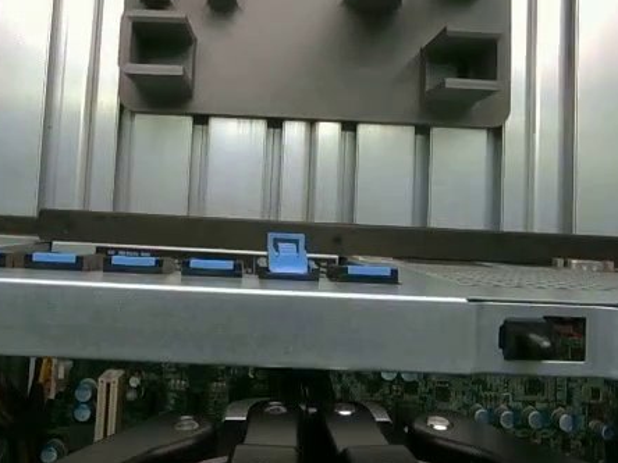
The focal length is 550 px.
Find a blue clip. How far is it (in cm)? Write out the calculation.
Location: (287, 248)
Edge pixels: (267, 253), (306, 253)
Size in pixels = 306 − 267 = 39 px
Real size ≈ 1.1 cm
Distance = focal length × real size ÷ size in pixels = 550 × 1.1 ÷ 39 = 15.5 cm
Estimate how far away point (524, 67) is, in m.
0.30
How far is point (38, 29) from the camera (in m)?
0.30
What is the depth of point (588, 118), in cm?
29.8
